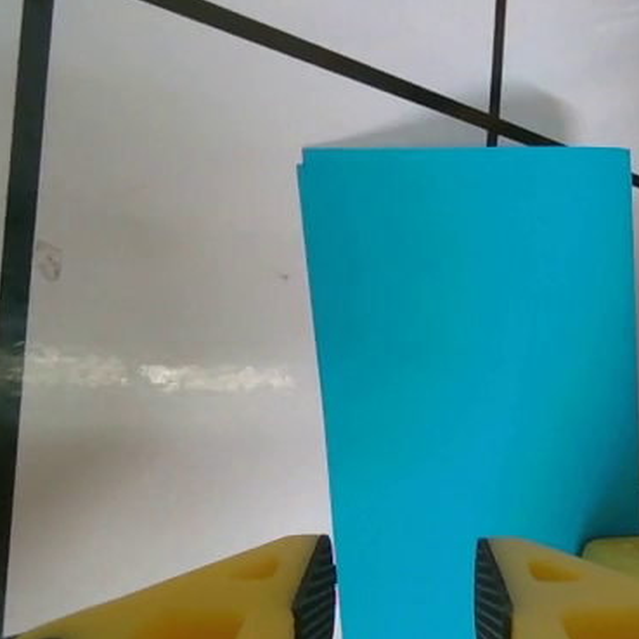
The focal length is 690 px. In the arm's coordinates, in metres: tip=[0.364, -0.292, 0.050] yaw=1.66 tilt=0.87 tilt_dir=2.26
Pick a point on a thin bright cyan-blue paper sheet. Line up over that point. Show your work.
Thin bright cyan-blue paper sheet: pixel (473, 269)
Spot straight below the gripper: (249, 506)
Offset right in the image ~ 0.051 m
Offset up in the image ~ 0.044 m
Image right, in the arm's axes = (cos(yaw), sin(yaw)) = (cos(1.66), sin(1.66)) = (-0.089, 0.996)
Image up, in the arm's axes = (-sin(yaw), cos(yaw)) = (-0.996, -0.089)
Move = offset right * image right + offset up * image up = 0.051 * (-0.089, 0.996) + 0.044 * (-0.996, -0.089) = (-0.048, 0.047) m
Target = tip + move = (0.364, -0.292) + (-0.048, 0.047) = (0.316, -0.245) m
Distance to move = sqrt((-0.048)**2 + 0.047**2) = 0.067 m
Already lined up (within 0.02 m)? 0.067 >= 0.02, so no
